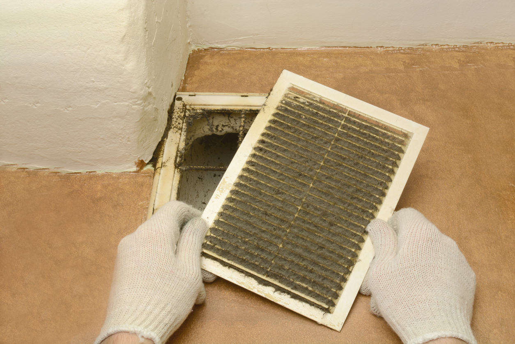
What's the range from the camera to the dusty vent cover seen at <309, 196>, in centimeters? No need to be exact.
48

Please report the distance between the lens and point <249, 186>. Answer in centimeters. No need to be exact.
49

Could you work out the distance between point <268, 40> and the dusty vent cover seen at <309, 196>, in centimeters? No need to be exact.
26

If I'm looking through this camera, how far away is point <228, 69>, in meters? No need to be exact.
0.61

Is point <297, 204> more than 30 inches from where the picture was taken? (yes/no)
no

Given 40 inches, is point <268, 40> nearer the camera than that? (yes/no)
yes

